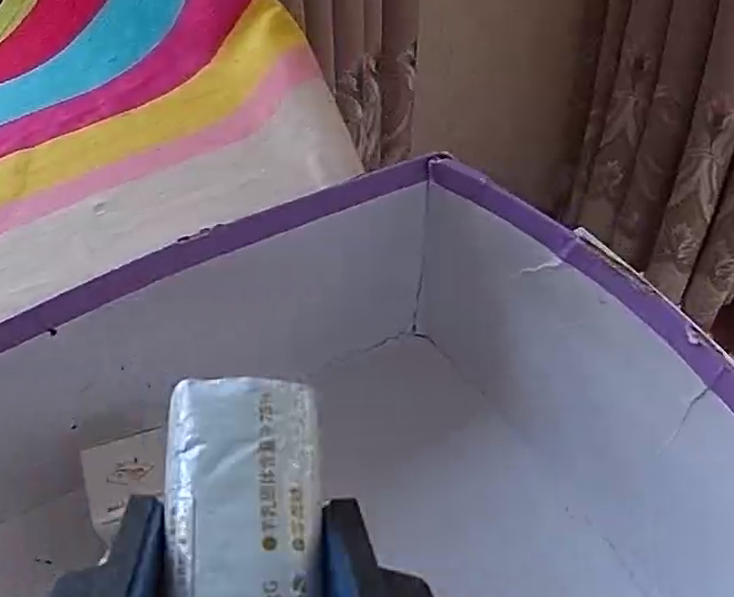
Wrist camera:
Subtracting the depth of the silver-grey packet located at (x=243, y=511) from that of the purple box located at (x=626, y=270) gives 15 centimeters.
Pixel (x=242, y=442) sits 11 centimeters from the camera.
As the crow flies, the purple box located at (x=626, y=270) to pixel (x=473, y=150) is 71 centimeters.
The nearer to the camera, of pixel (x=333, y=448) and pixel (x=5, y=233), is pixel (x=5, y=233).
